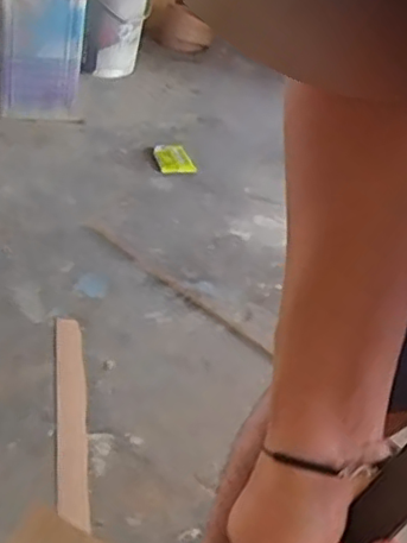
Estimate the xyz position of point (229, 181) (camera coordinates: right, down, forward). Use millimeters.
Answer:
(60, -225, 1754)

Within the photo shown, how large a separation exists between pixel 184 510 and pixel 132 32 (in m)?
1.665

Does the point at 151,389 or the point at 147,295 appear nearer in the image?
the point at 151,389

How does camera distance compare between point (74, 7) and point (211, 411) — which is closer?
point (211, 411)

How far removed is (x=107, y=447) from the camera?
1.042 m

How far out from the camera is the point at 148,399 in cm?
114.7

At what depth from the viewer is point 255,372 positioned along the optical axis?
3.991ft

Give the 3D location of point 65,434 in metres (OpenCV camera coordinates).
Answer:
(-0.214, 0.252, 1.052)

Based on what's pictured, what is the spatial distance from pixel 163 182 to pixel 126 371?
0.683m

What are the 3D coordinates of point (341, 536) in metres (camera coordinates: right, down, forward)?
(0.064, 0.126, 0.340)

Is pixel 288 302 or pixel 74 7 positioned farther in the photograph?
pixel 74 7

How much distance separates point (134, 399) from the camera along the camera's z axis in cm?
113.8

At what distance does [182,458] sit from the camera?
3.458 feet

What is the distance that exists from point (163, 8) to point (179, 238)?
1.124 meters

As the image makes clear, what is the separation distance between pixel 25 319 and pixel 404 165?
99.6cm

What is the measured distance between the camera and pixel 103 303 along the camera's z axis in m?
1.300

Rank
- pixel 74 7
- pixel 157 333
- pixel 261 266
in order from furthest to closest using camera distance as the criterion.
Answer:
pixel 74 7
pixel 261 266
pixel 157 333

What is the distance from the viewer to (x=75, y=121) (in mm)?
1910

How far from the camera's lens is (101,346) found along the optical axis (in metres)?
1.210

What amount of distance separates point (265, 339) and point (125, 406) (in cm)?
32.7

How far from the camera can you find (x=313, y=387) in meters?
0.345

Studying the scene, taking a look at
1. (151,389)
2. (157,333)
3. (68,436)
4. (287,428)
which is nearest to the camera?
(287,428)

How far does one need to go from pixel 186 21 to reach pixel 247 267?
1.245 meters
